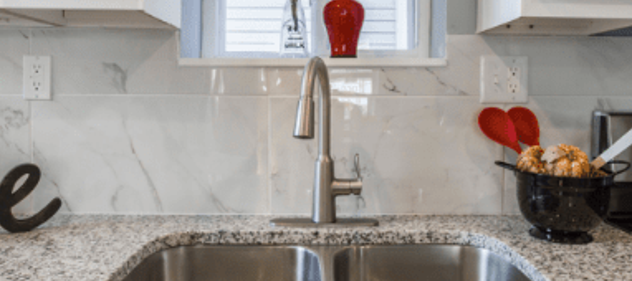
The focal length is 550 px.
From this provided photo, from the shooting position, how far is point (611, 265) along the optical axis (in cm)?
97

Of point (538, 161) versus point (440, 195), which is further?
point (440, 195)

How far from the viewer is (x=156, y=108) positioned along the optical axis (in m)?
1.36

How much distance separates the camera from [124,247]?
3.59 ft

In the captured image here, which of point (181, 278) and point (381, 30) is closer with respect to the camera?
point (181, 278)

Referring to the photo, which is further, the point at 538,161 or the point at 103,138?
the point at 103,138

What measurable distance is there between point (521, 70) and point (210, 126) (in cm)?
78

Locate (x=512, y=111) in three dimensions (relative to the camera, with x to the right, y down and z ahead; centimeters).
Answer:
(48, -7, 134)

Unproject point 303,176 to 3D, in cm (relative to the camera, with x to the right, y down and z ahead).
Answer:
(-3, 9, 137)

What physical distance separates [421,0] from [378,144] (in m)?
0.41

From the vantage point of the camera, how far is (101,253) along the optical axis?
105cm

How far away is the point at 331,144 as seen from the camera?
4.48ft

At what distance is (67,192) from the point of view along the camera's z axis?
1.38 m

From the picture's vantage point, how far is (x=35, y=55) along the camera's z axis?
1.36 metres

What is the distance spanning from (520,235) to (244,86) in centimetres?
72

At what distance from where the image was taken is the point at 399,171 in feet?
4.49

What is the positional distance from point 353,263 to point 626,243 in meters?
0.56

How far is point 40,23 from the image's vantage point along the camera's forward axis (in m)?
1.33

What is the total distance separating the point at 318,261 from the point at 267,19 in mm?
687

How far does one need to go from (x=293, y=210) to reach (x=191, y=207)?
26cm

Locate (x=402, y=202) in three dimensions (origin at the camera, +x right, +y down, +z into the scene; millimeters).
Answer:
(217, 155, 1372)
